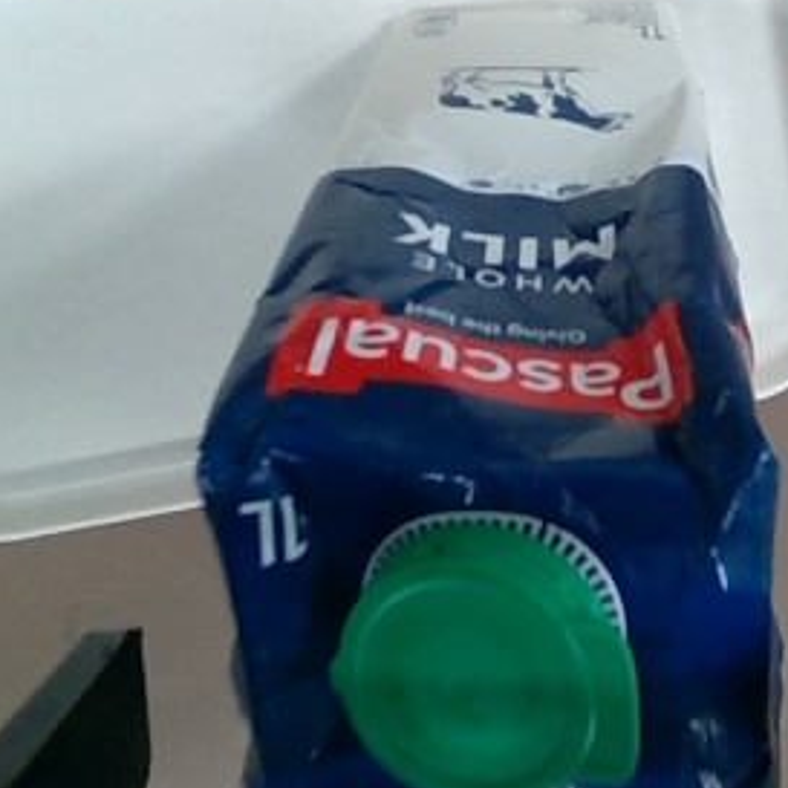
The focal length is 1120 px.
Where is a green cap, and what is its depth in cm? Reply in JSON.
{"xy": [480, 673], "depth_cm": 12.1}
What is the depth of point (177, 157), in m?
0.313
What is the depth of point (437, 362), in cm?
14.6
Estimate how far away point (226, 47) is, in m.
0.300
